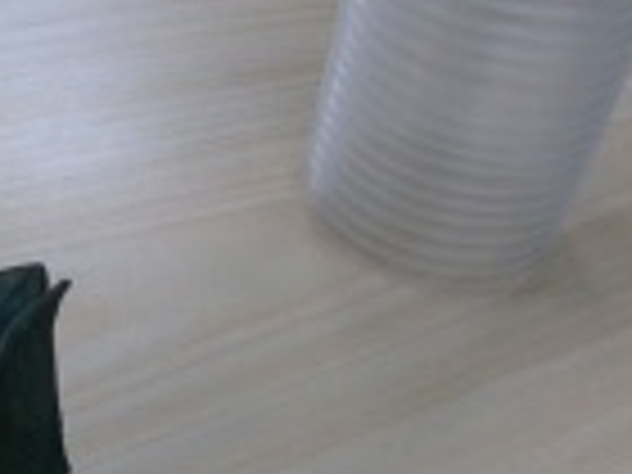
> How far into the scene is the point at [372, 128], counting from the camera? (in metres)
0.228 metres.
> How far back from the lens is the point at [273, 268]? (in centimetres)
23.8 centimetres.
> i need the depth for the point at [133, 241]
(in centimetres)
23.6 centimetres.
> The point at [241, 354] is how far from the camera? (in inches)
8.4 inches.
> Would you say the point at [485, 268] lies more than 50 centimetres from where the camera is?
No.
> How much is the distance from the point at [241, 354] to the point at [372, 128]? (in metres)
0.060 metres.
